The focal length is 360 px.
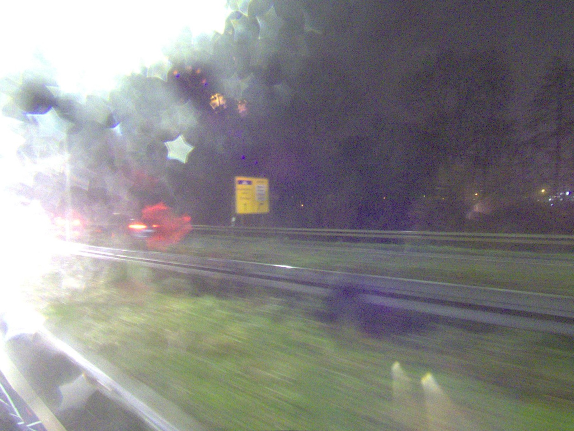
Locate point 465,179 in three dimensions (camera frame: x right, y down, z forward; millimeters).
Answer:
(9296, -1842, 18556)

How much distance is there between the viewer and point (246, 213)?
22207mm

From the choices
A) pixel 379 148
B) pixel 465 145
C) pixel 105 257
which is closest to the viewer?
pixel 105 257

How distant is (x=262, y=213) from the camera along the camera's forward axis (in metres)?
23.1

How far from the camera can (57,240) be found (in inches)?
415

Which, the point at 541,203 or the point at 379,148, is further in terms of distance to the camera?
the point at 379,148

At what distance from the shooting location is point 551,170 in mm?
31430

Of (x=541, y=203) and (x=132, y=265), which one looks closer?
(x=132, y=265)

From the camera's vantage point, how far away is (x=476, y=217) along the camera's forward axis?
54.5 ft

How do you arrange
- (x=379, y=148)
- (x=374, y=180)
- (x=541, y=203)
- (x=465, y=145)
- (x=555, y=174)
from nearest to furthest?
(x=541, y=203)
(x=555, y=174)
(x=465, y=145)
(x=374, y=180)
(x=379, y=148)

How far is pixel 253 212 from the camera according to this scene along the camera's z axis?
74.2 feet

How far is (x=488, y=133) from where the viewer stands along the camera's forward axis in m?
40.1

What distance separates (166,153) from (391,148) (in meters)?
39.2

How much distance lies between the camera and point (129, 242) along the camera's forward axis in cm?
795

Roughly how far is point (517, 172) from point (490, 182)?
3.57 feet

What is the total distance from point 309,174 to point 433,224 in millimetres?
21820

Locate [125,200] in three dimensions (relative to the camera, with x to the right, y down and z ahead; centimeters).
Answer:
(-2026, -183, 4507)

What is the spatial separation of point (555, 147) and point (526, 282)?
26.7 m

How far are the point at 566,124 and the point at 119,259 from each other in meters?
31.9

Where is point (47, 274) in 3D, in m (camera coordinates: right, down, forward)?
(-5.48, 1.30, 8.24)

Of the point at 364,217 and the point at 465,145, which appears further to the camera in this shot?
the point at 465,145

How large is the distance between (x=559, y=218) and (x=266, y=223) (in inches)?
606

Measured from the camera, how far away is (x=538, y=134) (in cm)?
3183
